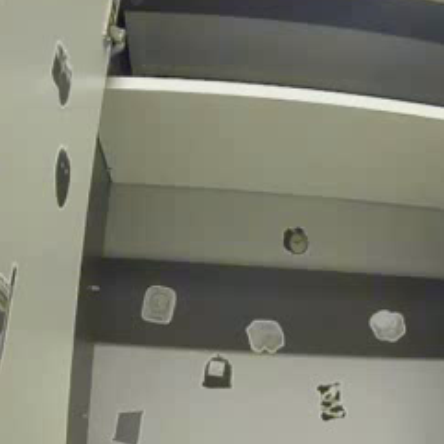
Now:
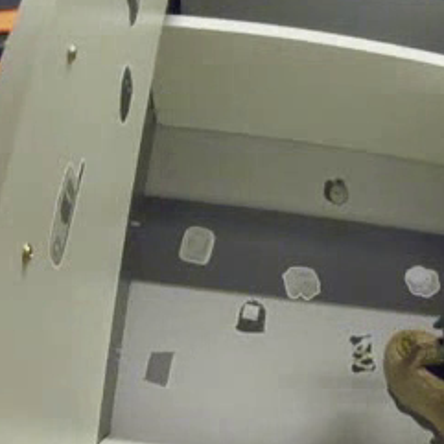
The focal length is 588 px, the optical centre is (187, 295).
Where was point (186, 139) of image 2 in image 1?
[141, 196]
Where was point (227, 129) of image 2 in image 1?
[181, 183]
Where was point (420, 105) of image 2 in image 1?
[373, 149]
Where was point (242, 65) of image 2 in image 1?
[188, 122]
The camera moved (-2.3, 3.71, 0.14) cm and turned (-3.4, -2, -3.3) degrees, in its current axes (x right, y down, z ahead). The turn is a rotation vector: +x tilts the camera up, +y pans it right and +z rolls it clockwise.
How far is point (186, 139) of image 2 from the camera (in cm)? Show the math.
Same point in image 1: (141, 196)
Lens distortion: too large to triangulate
Depth by eye ~ 74.9 cm
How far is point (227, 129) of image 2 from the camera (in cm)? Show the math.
Same point in image 1: (181, 183)
Lens distortion: too large to triangulate
Depth by eye ~ 74.9 cm
